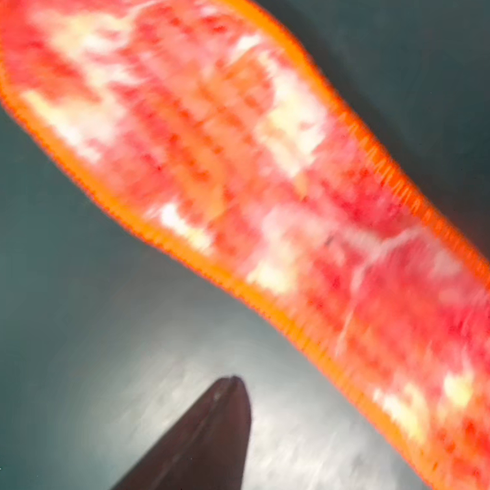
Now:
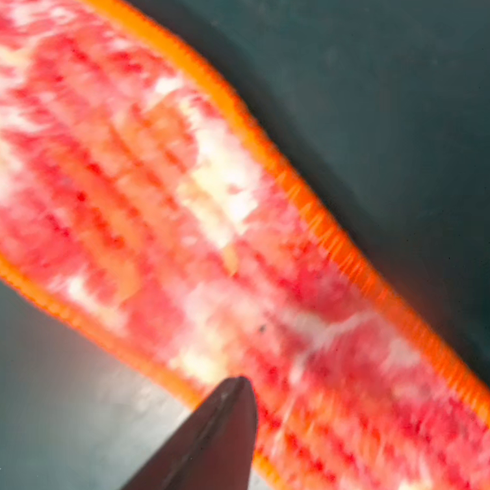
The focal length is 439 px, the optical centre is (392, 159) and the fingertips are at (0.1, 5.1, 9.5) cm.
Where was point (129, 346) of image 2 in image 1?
[213, 264]
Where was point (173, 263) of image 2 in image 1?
[252, 191]
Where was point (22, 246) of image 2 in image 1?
[123, 180]
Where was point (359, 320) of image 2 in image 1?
[409, 236]
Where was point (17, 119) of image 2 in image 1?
[121, 74]
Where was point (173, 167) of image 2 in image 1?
[252, 110]
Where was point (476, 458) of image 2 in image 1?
out of view
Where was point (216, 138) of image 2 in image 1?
[290, 83]
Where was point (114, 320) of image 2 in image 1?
[200, 241]
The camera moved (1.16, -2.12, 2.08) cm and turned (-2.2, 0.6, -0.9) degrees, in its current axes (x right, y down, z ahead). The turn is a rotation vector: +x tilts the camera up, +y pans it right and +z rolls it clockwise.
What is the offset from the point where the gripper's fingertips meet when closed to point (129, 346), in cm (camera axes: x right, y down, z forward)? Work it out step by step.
In image 1: (213, 264)
Lens distortion: small
With the camera's turn undone = (213, 264) rotated by (2.2, -0.6, 0.9) degrees = (208, 244)
Disparity in y = 244 - 346 = -102 px
Pixels from centre = 244 - 159 = 85 px
Depth = (focal length * move down - pixels from centre * move ahead) / disparity = (439 * (-2.12) - 85 * 2.08) / (-102) = (-930.68 - 176.8) / (-102) = -1107.48 / (-102) = 10.9 cm
Right of the camera: about -6.6 cm
Down from the camera: about 4.4 cm
Offset = (right, down, depth) - fingertips = (-6.6, 4.4, 10.9) - (0.1, 5.1, 9.5) = (-6.7, -0.7, 1.4) cm
Between the fingers? no
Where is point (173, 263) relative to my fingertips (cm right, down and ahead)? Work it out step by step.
In image 1: (252, 191)
Lens distortion: small
With the camera's turn undone = (252, 191) rotated by (2.2, -0.6, 0.9) degrees = (247, 172)
Disparity in y = 172 - 263 = -91 px
Pixels from centre = 172 - 159 = 13 px
Depth = (focal length * move down - pixels from centre * move ahead) / disparity = (439 * (-2.12) - 13 * 2.08) / (-91) = (-930.68 - 27.04) / (-91) = -957.72 / (-91) = 10.5 cm
Right of the camera: about -5.3 cm
Down from the camera: about 2.3 cm
Offset = (right, down, depth) - fingertips = (-5.3, 2.3, 10.5) - (0.1, 5.1, 9.5) = (-5.4, -2.8, 1.0) cm
Between the fingers? no
